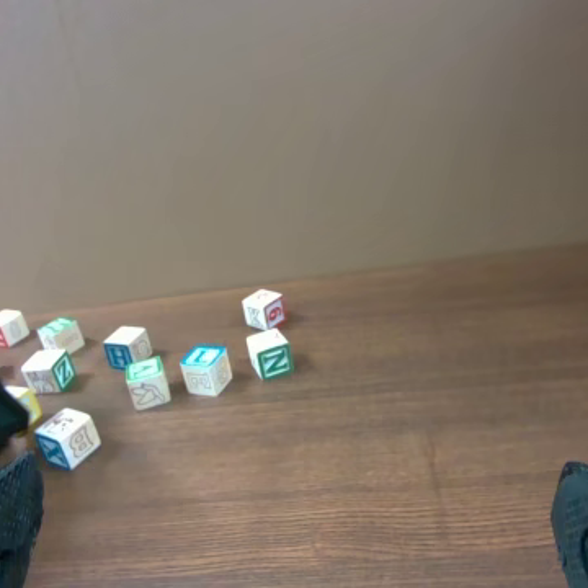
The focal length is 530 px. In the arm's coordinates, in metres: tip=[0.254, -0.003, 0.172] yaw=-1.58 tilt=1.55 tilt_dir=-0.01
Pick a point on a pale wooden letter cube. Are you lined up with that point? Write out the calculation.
Pale wooden letter cube: pixel (146, 374)
Spot straight below the gripper: below the picture
Offset right in the picture ≈ -0.153 m
Offset up in the picture ≈ 0.296 m
Picture right, in the arm's axes = (cos(yaw), sin(yaw)) = (cos(-1.58), sin(-1.58)) = (-0.009, -1.000)
Picture up, in the arm's axes = (-sin(yaw), cos(yaw)) = (1.000, -0.009)
Move = offset right × picture right + offset up × picture up = -0.153 × (-0.009, -1.000) + 0.296 × (1.000, -0.009) = (0.297, 0.150) m
Target = tip + move = (0.254, -0.003) + (0.297, 0.150) = (0.551, 0.147) m
Distance to move = √(0.297² + 0.150²) = 0.333 m
Lined up (within 0.02 m)? 0.333 ≥ 0.02, so no
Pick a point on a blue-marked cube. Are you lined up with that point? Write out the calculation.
Blue-marked cube: pixel (128, 345)
Spot straight below the gripper: below the picture
Offset right in the picture ≈ -0.185 m
Offset up in the picture ≈ 0.350 m
Picture right, in the arm's axes = (cos(yaw), sin(yaw)) = (cos(-1.58), sin(-1.58)) = (-0.009, -1.000)
Picture up, in the arm's axes = (-sin(yaw), cos(yaw)) = (1.000, -0.009)
Move = offset right × picture right + offset up × picture up = -0.185 × (-0.009, -1.000) + 0.350 × (1.000, -0.009) = (0.352, 0.182) m
Target = tip + move = (0.254, -0.003) + (0.352, 0.182) = (0.606, 0.179) m
Distance to move = √(0.352² + 0.182²) = 0.396 m
Lined up (within 0.02 m)? 0.396 ≥ 0.02, so no
